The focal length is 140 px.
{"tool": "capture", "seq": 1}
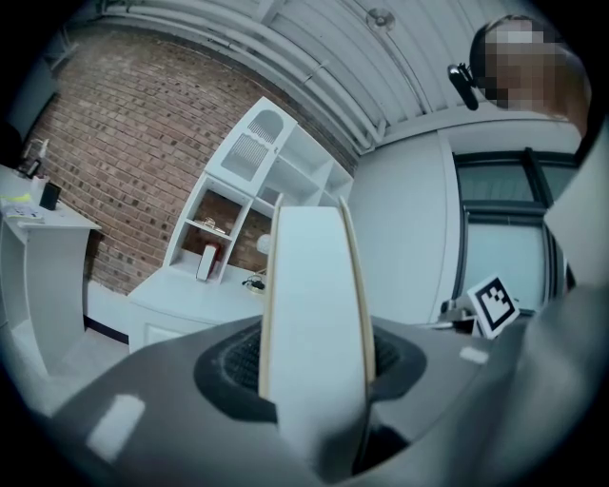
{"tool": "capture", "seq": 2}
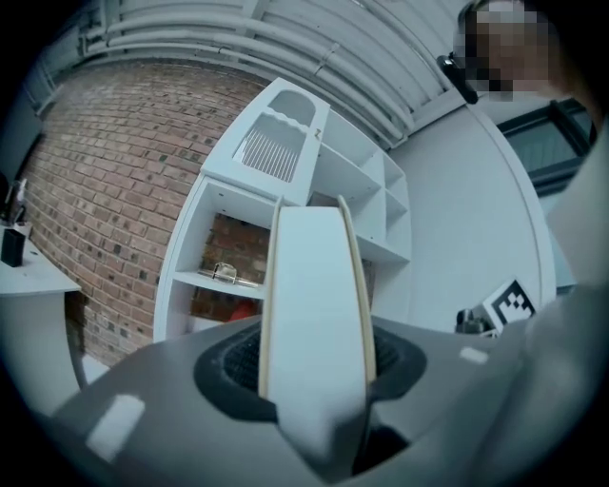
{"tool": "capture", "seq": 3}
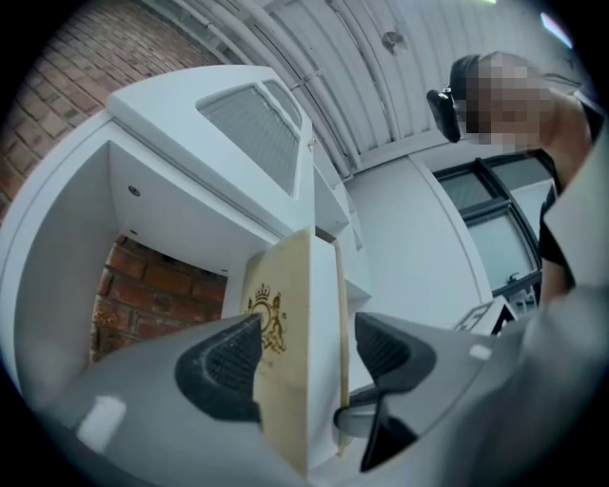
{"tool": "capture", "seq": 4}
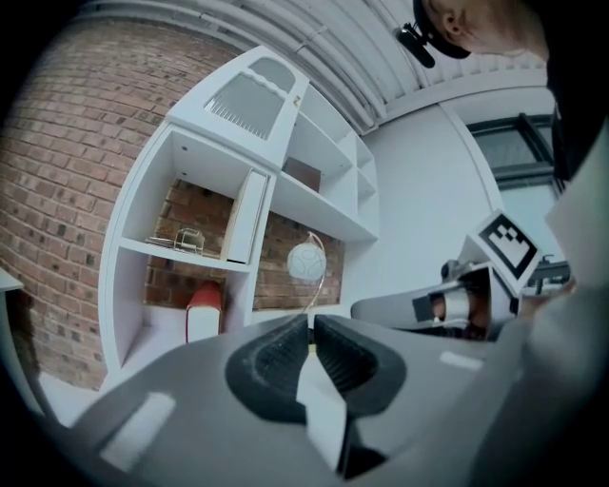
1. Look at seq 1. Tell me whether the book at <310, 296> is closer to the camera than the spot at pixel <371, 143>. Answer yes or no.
Yes.
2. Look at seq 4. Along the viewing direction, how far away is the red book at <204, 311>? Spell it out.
Eighteen centimetres.
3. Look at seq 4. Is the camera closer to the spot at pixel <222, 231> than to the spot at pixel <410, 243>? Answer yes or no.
Yes.
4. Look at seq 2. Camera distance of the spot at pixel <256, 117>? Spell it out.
Thirty-seven centimetres.
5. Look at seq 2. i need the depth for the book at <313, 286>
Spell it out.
Eight centimetres.
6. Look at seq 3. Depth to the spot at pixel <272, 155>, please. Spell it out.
Twenty-two centimetres.
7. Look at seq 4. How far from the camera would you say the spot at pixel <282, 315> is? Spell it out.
Fifty-nine centimetres.
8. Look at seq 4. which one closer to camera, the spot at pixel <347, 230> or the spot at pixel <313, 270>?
The spot at pixel <313, 270>.
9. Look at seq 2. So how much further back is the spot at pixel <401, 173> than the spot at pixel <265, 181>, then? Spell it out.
Fifty-one centimetres.
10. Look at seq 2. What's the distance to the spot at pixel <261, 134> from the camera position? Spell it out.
Thirty-nine centimetres.
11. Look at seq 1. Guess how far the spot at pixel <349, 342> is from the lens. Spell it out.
Six centimetres.
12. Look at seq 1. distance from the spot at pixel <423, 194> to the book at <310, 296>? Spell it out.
One hundred forty-three centimetres.
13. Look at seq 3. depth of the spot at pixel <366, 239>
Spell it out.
One hundred twenty-four centimetres.
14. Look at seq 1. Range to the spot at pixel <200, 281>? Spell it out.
Fifty-eight centimetres.
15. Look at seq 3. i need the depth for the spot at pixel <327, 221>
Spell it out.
Sixty-eight centimetres.
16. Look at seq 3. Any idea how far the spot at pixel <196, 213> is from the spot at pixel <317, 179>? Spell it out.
Forty-three centimetres.
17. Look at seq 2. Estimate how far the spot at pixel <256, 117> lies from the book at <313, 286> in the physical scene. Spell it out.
Fifty-six centimetres.
